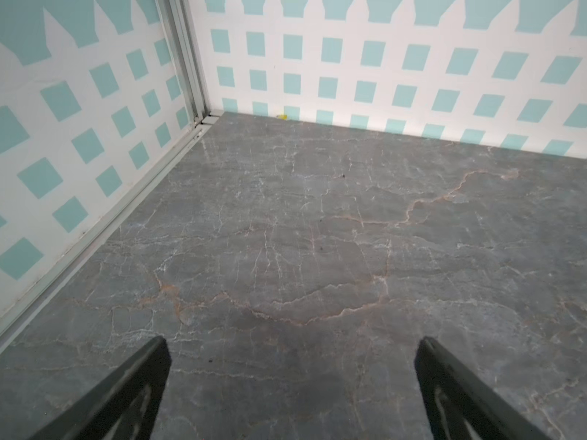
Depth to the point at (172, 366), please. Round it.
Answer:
7 in
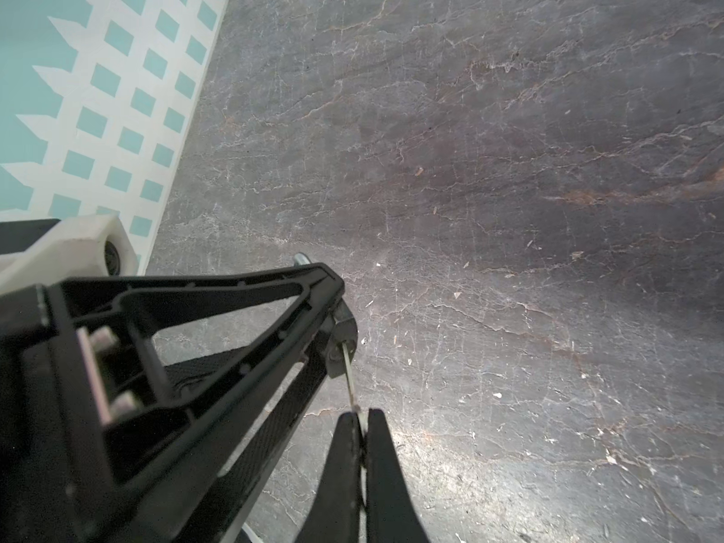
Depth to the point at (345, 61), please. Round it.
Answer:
13 in
